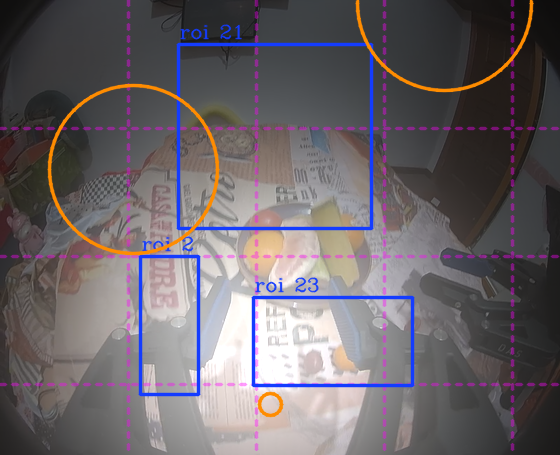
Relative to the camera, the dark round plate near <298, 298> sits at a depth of 24.7 cm.
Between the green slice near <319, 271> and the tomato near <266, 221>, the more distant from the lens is the tomato.
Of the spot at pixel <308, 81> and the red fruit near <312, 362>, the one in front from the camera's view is the red fruit near <312, 362>.
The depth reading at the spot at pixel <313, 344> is 21.6 cm.
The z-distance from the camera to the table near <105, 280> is 20.6 cm.
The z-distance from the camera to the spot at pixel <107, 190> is 57.5 cm.
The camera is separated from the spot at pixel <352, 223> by 27.9 cm.
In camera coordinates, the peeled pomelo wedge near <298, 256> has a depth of 23.7 cm.
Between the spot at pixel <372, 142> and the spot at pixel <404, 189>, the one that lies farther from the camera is the spot at pixel <372, 142>.
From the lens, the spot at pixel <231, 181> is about 41.6 cm away.
